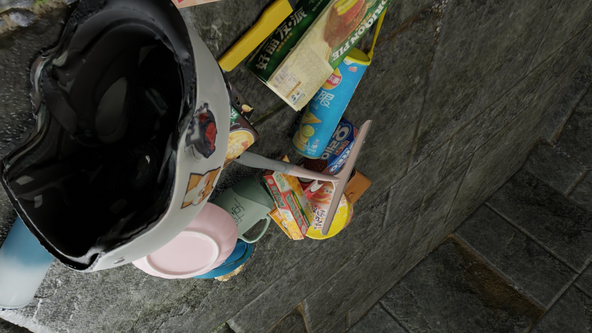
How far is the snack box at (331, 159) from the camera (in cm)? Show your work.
Opposite edges: (356, 128), (301, 186)
Real size across the line of sight ≈ 17.6 cm
Size in pixels = √((356 - 301)² + (186 - 128)²) = 80 px
Focal length ≈ 420 px
Distance from the camera = focal length × real size / size in pixels = 420 × 17.6 / 80 = 92.4 cm
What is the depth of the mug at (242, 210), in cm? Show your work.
Opposite edges: (227, 188), (262, 236)
Real size across the line of sight ≈ 11.1 cm
Size in pixels = √((262 - 227)² + (236 - 188)²) = 59 px
Distance from the camera = focal length × real size / size in pixels = 420 × 11.1 / 59 = 79.0 cm
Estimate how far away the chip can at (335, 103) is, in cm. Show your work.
Opposite edges: (357, 48), (301, 155)
Real size across the line of sight ≈ 22.3 cm
Size in pixels = √((357 - 301)² + (155 - 48)²) = 121 px
Distance from the camera = focal length × real size / size in pixels = 420 × 22.3 / 121 = 77.4 cm
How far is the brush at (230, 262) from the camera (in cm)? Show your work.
Opposite edges: (193, 277), (253, 245)
Real size across the line of sight ≈ 13.6 cm
Size in pixels = √((253 - 193)² + (277 - 245)²) = 68 px
Distance from the camera = focal length × real size / size in pixels = 420 × 13.6 / 68 = 84.0 cm
